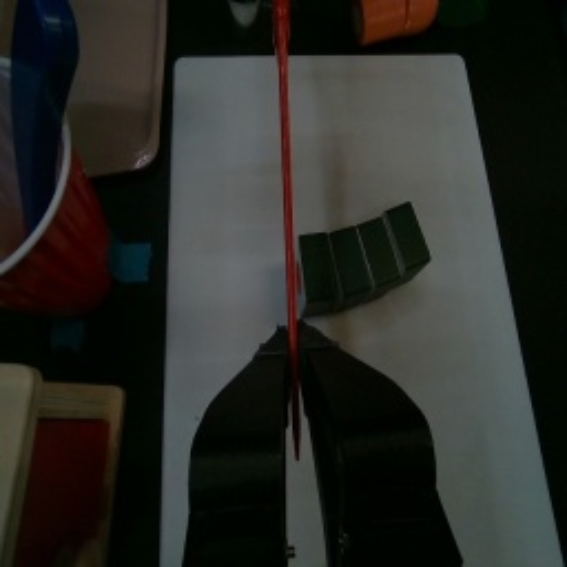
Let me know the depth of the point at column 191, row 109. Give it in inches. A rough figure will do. 12 in
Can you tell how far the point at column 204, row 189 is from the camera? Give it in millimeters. 282 mm
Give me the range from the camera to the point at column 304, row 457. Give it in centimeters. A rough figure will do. 23 cm
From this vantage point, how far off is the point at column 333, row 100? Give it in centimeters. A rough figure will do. 31 cm
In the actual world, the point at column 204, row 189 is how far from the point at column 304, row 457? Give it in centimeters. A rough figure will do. 17 cm
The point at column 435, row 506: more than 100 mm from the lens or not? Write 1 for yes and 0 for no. 0
